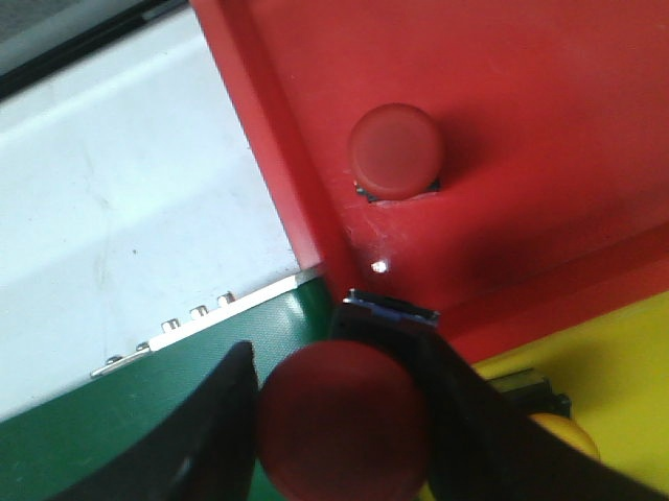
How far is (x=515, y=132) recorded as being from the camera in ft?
0.88

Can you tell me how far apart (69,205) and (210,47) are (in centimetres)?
12.9

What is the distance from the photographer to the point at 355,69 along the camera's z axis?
0.922ft

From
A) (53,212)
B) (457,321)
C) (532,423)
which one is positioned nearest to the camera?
(532,423)

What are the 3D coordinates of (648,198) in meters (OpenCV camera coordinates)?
(0.155, -0.019, 0.255)

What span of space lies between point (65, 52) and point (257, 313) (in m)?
0.21

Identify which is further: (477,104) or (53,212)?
(53,212)

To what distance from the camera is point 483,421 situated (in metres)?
0.08

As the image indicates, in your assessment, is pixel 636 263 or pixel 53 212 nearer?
pixel 636 263

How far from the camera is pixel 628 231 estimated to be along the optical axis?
255 mm

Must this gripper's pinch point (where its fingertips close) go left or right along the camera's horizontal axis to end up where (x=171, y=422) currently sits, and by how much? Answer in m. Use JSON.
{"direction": "left", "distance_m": 0.028}

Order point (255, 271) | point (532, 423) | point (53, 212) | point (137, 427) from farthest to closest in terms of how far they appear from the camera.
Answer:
point (53, 212)
point (255, 271)
point (137, 427)
point (532, 423)

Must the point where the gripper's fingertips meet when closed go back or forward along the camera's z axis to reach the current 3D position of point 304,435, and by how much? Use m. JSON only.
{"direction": "back", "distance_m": 0.022}

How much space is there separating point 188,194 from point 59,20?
0.366ft

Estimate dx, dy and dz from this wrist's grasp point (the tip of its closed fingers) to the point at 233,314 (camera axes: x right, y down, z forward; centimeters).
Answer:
(-4.4, 0.0, 9.9)

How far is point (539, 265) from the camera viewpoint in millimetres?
261

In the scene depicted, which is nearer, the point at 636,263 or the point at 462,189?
the point at 636,263

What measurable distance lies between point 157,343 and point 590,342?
8.16 inches

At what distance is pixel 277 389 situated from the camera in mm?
98

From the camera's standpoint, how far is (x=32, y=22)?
0.25 metres

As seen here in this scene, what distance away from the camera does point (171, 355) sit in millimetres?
219

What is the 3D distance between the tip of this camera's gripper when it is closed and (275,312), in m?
0.10

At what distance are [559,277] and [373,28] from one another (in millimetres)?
161

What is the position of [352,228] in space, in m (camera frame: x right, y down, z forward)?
(0.011, -0.006, 0.277)

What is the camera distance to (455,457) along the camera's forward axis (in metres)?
0.08

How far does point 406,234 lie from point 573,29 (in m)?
0.13

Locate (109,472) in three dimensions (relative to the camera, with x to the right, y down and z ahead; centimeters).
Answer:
(-2.9, 3.1, 6.8)
